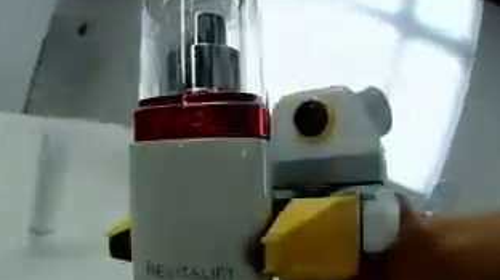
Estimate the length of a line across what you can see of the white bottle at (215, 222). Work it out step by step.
Actual size ~ 3.6 cm
Endpoints: (132, 224), (267, 222)
Size in pixels = sqrt((267 - 132)**2 + (224 - 222)**2) = 135 px
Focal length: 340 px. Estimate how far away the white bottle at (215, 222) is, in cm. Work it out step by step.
Distance from the camera = focal length * actual size / size in pixels = 340 * 3.6 / 135 = 9.1 cm
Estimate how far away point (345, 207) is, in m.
0.097
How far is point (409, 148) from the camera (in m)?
2.050
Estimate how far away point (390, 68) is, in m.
2.099
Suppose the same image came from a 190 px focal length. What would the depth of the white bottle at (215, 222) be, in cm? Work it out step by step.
Distance from the camera = focal length * actual size / size in pixels = 190 * 3.6 / 135 = 5.1 cm
